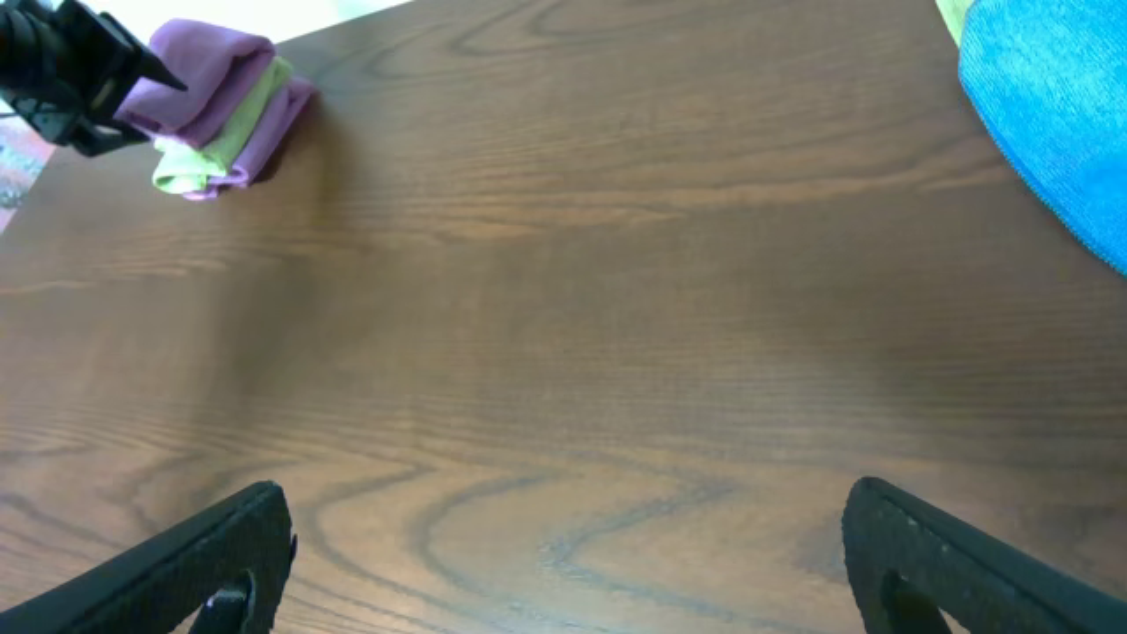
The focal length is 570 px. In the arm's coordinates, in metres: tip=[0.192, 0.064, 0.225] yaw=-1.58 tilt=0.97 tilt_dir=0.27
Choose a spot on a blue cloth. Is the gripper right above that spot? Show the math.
Blue cloth: at (1043, 55)
Going straight down, the gripper lands at: (732, 588)
Offset right in the image ≈ 0.214 m
Offset up in the image ≈ 0.279 m
Image right, in the arm's axes = (cos(yaw), sin(yaw)) = (cos(-1.58), sin(-1.58)) = (-0.009, -1.000)
Image up, in the arm's axes = (-sin(yaw), cos(yaw)) = (1.000, -0.009)
Move = offset right × image right + offset up × image up = 0.214 × (-0.009, -1.000) + 0.279 × (1.000, -0.009) = (0.277, -0.217) m
New position = tip + move = (0.192, 0.064) + (0.277, -0.217) = (0.469, -0.153) m
Length of the move = √(0.277² + (-0.217)²) = 0.352 m
Lined up (within 0.02 m)? 0.352 ≥ 0.02, so no
